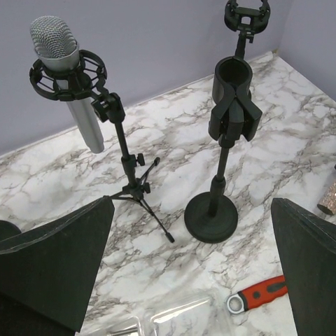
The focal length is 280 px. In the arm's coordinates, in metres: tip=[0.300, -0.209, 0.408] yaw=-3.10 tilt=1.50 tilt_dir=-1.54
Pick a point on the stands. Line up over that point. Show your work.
Stands: pixel (221, 168)
Going straight down, the gripper lands at: (183, 316)
Error right in the picture ≈ 0.046 m
Error up in the picture ≈ 0.172 m
Picture right, in the arm's axes = (cos(yaw), sin(yaw)) = (cos(-3.10), sin(-3.10)) = (-0.999, -0.042)
Picture up, in the arm's axes = (-sin(yaw), cos(yaw)) = (0.042, -0.999)
Move = error right × picture right + error up × picture up = 0.046 × (-0.999, -0.042) + 0.172 × (0.042, -0.999) = (-0.039, -0.174) m
Goal = tip + move = (0.300, -0.209) + (-0.039, -0.174) = (0.261, -0.383) m
Distance to move = √((-0.039)² + (-0.174)²) = 0.178 m
Lined up to begin with (within 0.02 m)? 0.178 ≥ 0.02, so no
